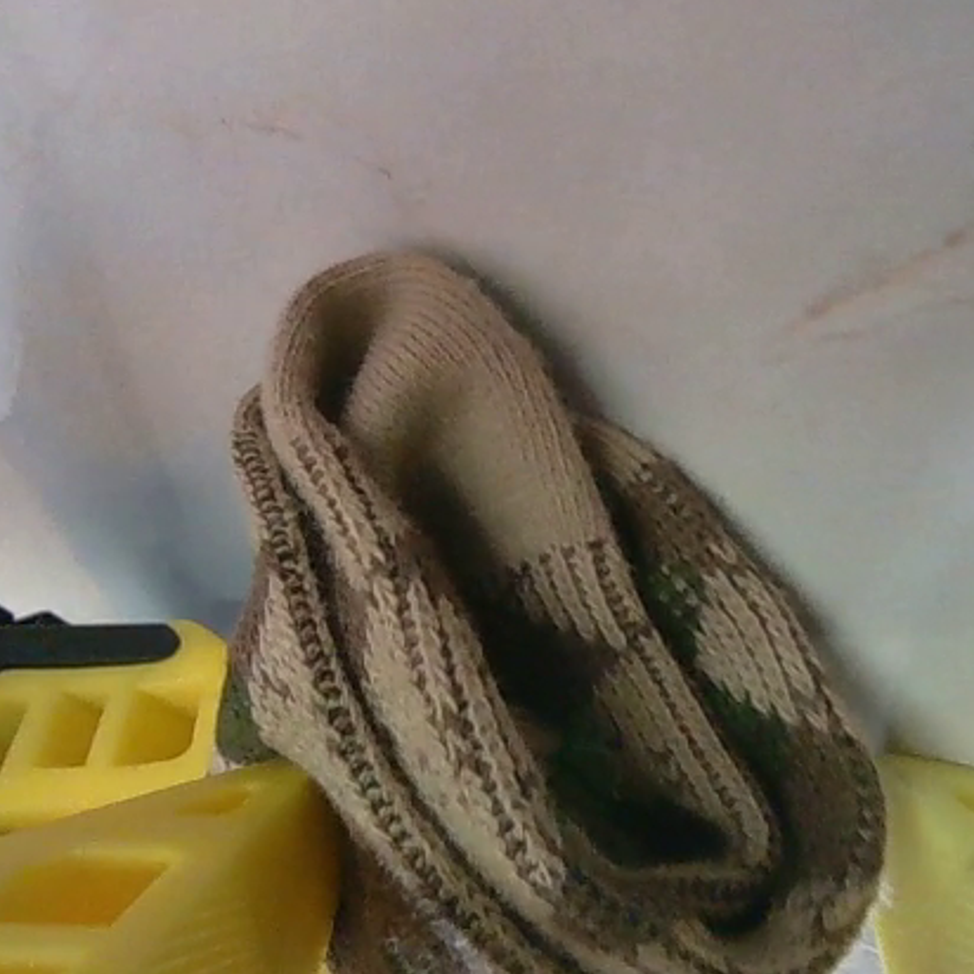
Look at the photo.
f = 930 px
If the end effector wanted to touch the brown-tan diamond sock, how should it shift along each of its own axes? 0.1 in left, then 0.5 in up, then 0.1 in back
